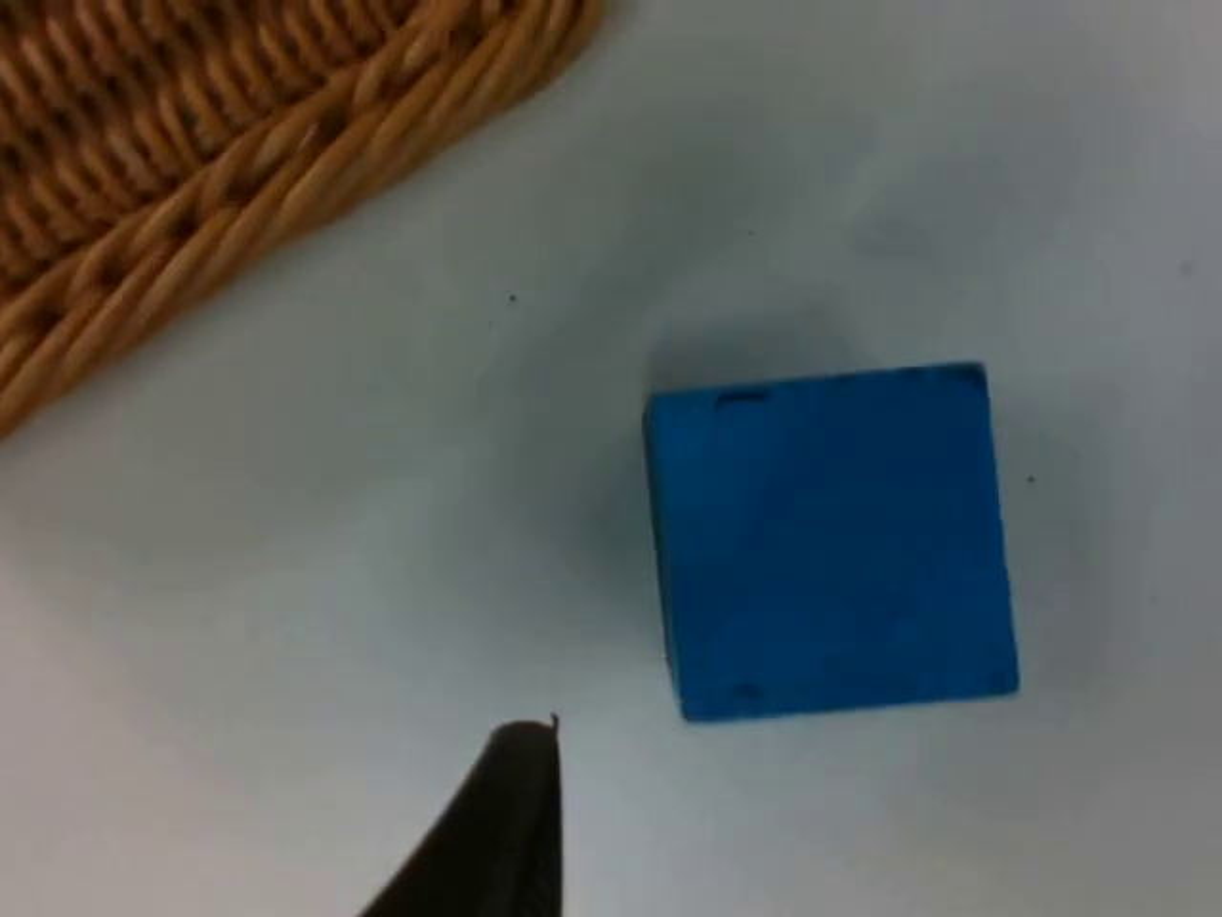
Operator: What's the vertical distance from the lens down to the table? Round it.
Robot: 22 cm
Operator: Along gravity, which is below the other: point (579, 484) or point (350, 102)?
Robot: point (579, 484)
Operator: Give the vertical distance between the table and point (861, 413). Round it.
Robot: 5 cm
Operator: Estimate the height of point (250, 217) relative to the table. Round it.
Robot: 7 cm
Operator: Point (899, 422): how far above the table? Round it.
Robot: 5 cm
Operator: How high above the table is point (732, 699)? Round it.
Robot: 5 cm
